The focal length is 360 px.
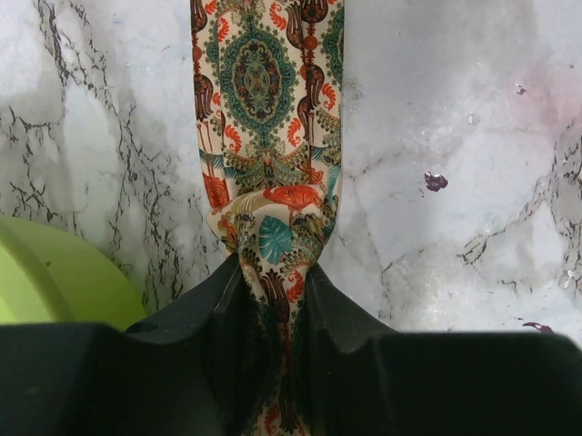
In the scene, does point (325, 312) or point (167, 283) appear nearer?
point (325, 312)

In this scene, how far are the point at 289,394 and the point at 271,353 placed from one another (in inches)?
0.56

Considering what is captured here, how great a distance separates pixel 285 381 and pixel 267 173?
0.246 ft

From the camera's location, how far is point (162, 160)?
15.6 cm

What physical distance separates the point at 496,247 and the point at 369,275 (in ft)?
0.176

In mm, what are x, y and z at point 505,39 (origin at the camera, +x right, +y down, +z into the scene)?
(85, -74, 142)

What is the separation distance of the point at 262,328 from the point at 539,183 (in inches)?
4.92

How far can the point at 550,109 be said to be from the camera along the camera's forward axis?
5.59 inches

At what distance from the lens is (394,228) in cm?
14.9

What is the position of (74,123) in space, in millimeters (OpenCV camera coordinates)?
(-98, -44, 158)

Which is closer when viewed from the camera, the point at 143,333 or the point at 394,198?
the point at 143,333

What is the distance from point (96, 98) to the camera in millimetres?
157

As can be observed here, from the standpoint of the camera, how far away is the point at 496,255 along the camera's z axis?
0.147 m

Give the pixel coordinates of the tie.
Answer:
(268, 136)

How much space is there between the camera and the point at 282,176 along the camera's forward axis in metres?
0.140

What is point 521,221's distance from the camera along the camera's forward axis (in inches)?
5.72

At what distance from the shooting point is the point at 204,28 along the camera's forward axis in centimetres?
14.3

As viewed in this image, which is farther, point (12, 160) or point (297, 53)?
point (12, 160)
